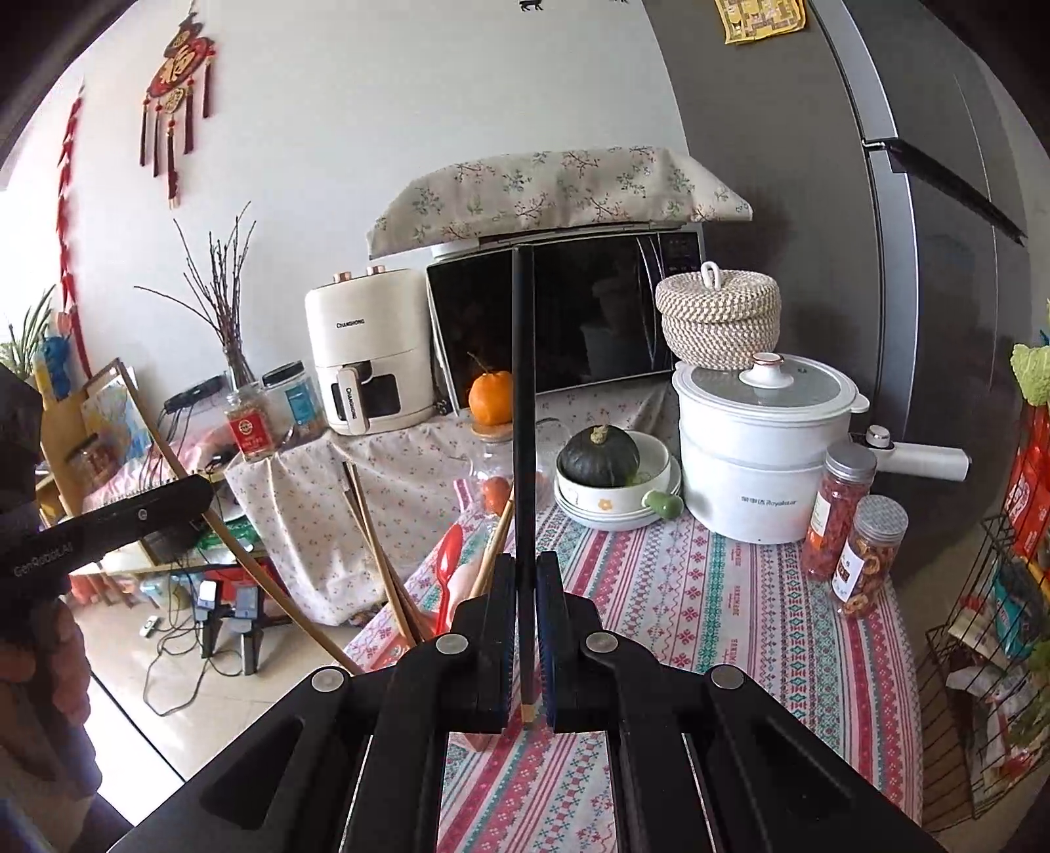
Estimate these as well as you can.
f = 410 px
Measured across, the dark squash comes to 10.3 cm.
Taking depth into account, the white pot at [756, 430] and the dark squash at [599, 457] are 19.4 cm apart.
